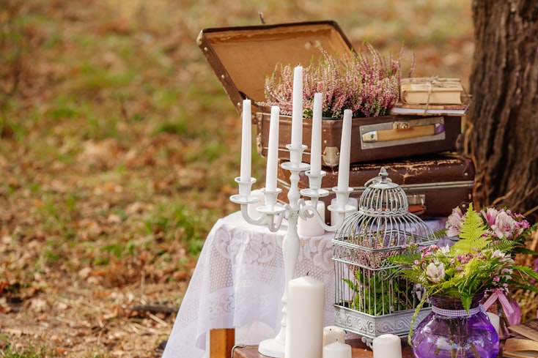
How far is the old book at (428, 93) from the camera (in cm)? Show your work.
Edge pixels: (400, 90), (464, 91)
Actual span ≈ 25.6 cm
Apparent span = sqrt((464 - 400)^2 + (91 - 90)^2) = 64 px
Focal length ≈ 1680 px
Distance from the camera = focal length * actual span / apparent span = 1680 * 25.6 / 64 = 672.0 cm
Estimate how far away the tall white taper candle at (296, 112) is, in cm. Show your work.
Edge pixels: (297, 65), (296, 148)
Actual span ≈ 26.5 cm
Apparent span = sqrt((297 - 296)^2 + (148 - 65)^2) = 83 px
Distance from the camera = focal length * actual span / apparent span = 1680 * 26.5 / 83 = 536.4 cm
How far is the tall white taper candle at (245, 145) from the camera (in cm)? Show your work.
Edge pixels: (247, 99), (245, 181)
Actual span ≈ 26.9 cm
Apparent span = sqrt((247 - 245)^2 + (181 - 99)^2) = 82 px
Distance from the camera = focal length * actual span / apparent span = 1680 * 26.9 / 82 = 551.1 cm
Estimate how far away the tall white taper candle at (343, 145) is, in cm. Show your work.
Edge pixels: (347, 109), (342, 191)
Actual span ≈ 28.7 cm
Apparent span = sqrt((347 - 342)^2 + (191 - 109)^2) = 82 px
Distance from the camera = focal length * actual span / apparent span = 1680 * 28.7 / 82 = 588.0 cm
